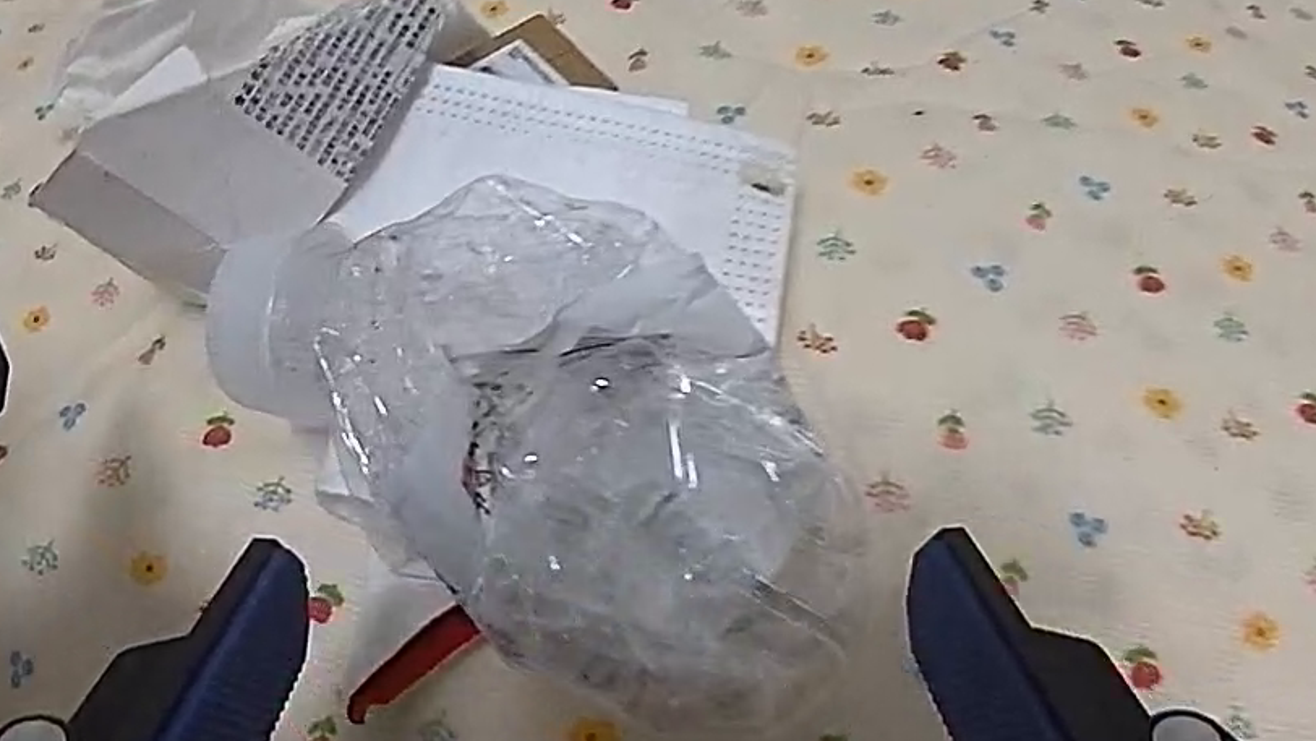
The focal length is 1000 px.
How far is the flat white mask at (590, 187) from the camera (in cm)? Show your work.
True size: about 7.8 cm
Edge pixels: (395, 140), (790, 237)
Size in the image = sqrt((790 - 395)^2 + (237 - 140)^2) = 407 px
Depth = focal length * true size / size in the image = 1000 * 7.8 / 407 = 19.2 cm
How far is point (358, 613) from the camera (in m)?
0.162
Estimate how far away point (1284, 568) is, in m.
0.147
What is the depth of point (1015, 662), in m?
0.080
